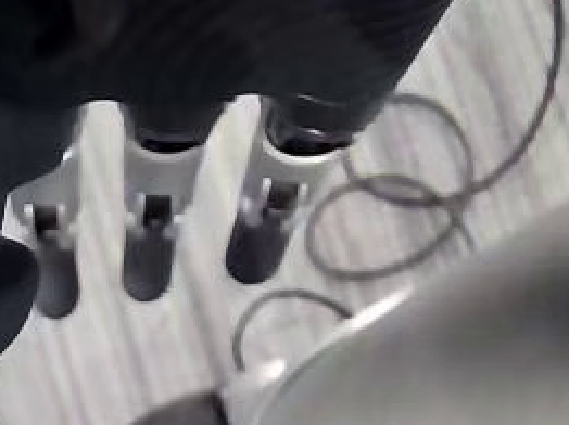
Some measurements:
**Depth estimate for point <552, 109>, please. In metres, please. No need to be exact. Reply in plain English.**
The depth of point <552, 109> is 0.68 meters.

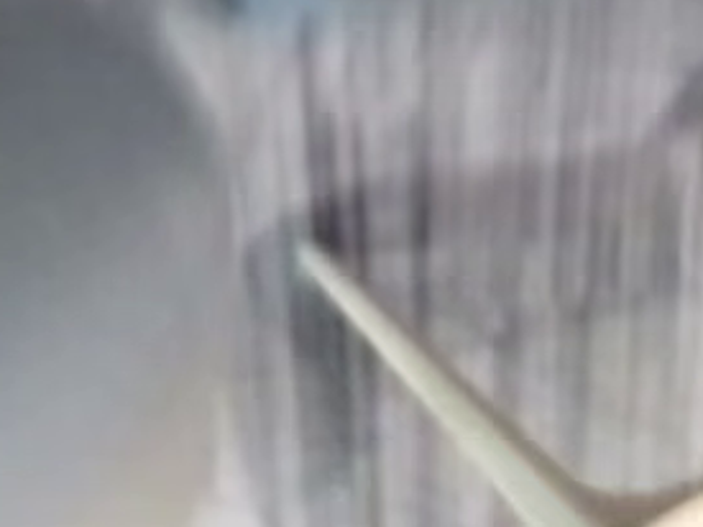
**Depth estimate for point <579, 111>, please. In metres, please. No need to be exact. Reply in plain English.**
The depth of point <579, 111> is 0.74 meters.

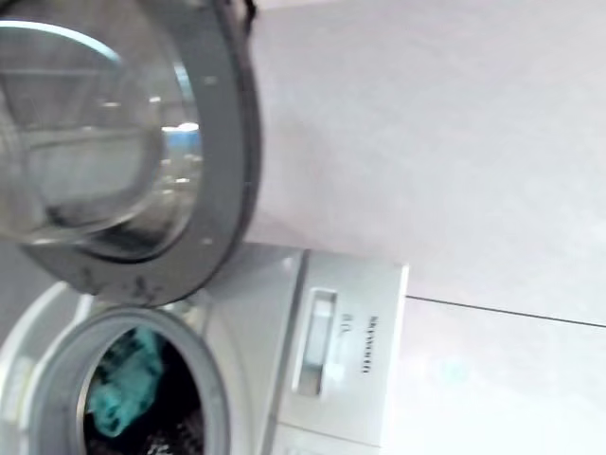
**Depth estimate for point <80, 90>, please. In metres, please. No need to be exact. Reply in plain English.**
The depth of point <80, 90> is 0.21 meters.

